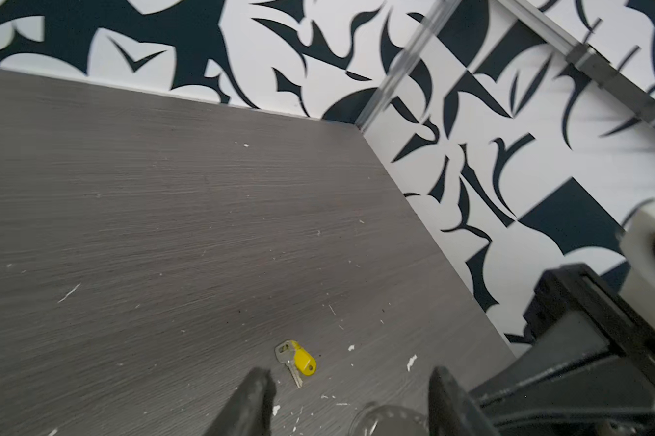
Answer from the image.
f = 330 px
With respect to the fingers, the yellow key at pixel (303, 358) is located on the left.
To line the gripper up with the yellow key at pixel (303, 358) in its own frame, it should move 5.1 centimetres to the left and 26.8 centimetres down.
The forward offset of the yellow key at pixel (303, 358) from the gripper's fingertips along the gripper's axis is 22.8 centimetres.
